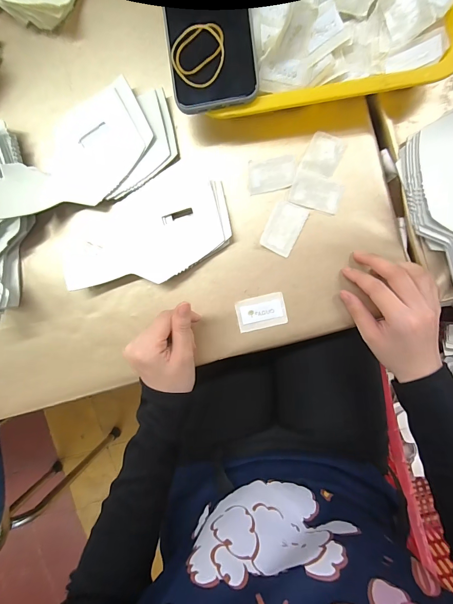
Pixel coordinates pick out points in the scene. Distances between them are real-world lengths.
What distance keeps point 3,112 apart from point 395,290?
0.467 metres

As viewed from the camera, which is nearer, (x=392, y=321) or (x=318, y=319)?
(x=392, y=321)

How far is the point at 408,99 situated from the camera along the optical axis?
317mm

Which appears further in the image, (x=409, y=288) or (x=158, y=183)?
(x=158, y=183)

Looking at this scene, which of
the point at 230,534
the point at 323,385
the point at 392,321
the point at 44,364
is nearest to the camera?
the point at 230,534

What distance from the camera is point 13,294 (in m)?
0.358

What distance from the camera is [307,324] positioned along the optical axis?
13.66 inches

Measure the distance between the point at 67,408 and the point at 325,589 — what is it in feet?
3.526

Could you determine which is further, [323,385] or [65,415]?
[65,415]

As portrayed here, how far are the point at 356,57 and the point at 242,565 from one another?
47.4 centimetres

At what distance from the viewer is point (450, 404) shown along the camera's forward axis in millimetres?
320

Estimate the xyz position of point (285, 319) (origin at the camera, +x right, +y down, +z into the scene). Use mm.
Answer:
(66, 19, 346)

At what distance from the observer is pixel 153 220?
0.344 metres

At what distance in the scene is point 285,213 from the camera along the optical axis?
335 millimetres

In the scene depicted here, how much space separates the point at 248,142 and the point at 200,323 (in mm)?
210

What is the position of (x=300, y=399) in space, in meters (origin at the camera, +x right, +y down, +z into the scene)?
(0.106, 0.139, 0.437)

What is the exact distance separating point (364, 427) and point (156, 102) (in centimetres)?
47.8

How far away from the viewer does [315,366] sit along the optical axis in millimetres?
423

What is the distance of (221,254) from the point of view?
0.349 meters

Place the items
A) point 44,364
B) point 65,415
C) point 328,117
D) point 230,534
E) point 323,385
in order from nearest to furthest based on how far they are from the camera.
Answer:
point 230,534, point 328,117, point 44,364, point 323,385, point 65,415

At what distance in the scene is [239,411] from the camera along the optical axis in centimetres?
43.0

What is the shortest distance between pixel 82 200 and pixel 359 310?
1.042 ft

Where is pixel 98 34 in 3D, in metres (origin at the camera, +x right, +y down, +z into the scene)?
(-0.140, -0.294, 0.337)
